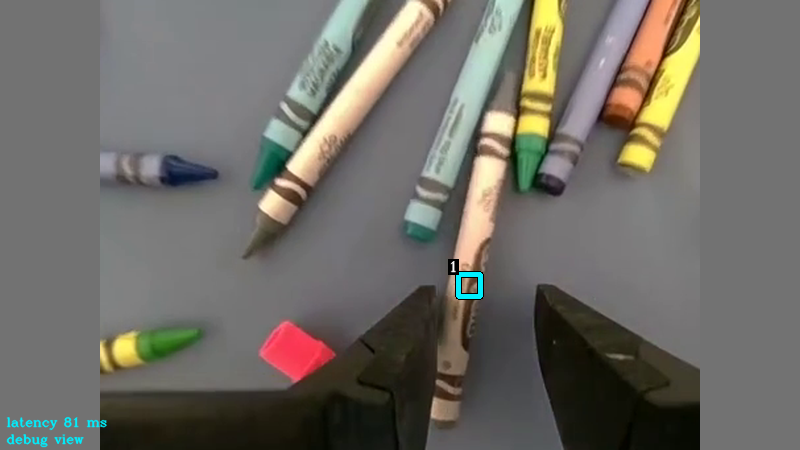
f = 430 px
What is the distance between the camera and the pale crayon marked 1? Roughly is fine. Estimated at 11 cm.
